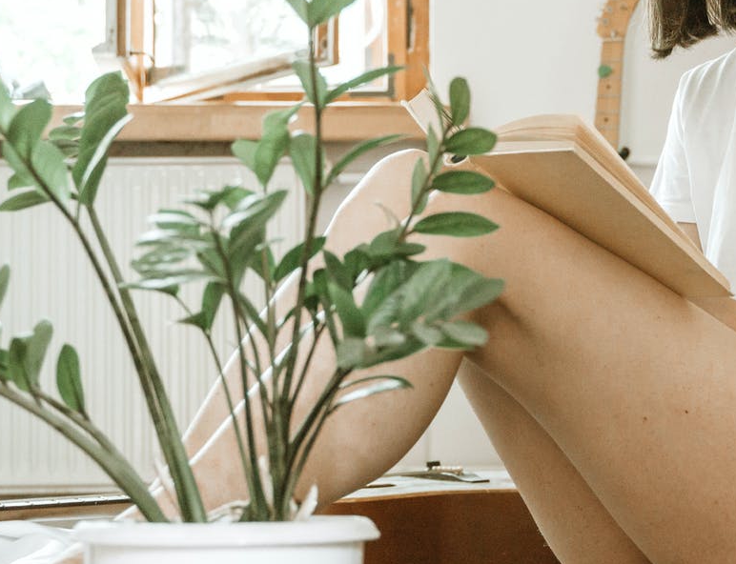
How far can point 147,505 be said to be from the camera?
0.90 m

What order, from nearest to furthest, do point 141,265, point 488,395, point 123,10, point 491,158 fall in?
point 141,265 < point 491,158 < point 488,395 < point 123,10

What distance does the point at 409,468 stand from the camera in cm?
299

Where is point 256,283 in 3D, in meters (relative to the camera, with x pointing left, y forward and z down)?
(0.21, 3.05, 0.00)

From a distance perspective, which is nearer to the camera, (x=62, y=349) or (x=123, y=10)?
(x=62, y=349)

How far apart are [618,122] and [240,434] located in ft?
7.17

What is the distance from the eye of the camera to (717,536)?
1.10 metres

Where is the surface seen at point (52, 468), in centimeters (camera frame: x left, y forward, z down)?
(58, 308, 34)

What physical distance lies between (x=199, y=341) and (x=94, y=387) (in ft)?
0.73

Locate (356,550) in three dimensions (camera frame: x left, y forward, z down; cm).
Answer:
(1, 87, 14)

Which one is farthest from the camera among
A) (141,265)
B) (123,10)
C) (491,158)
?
(123,10)

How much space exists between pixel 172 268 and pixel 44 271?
2.27 meters

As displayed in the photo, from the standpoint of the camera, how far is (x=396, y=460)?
3.42 feet

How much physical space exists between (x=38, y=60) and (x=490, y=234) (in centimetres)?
247

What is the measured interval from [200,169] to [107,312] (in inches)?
13.1

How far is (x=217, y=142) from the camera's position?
311 cm

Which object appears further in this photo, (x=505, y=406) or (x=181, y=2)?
(x=181, y=2)

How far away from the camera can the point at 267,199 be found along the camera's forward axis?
0.83m

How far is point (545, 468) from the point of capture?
1230 mm

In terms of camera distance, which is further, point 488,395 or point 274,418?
point 488,395

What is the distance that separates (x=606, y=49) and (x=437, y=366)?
6.75 feet

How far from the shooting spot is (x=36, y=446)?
10.1ft

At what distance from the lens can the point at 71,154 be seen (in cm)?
103
